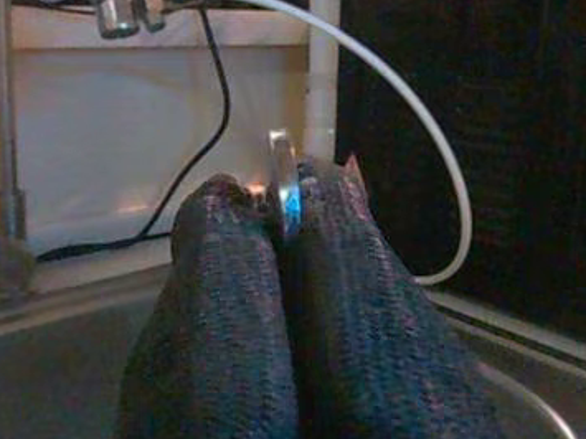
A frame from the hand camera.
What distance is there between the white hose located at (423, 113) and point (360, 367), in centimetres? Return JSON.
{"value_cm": 39.7}
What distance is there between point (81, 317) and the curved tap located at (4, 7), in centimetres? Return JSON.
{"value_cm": 24.5}
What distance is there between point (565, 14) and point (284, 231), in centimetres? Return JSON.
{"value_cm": 45.1}
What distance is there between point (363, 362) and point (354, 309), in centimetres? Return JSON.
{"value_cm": 0.6}
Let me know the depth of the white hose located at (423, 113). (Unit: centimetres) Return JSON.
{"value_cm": 44.4}
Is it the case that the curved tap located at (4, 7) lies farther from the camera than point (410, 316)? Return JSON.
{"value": true}
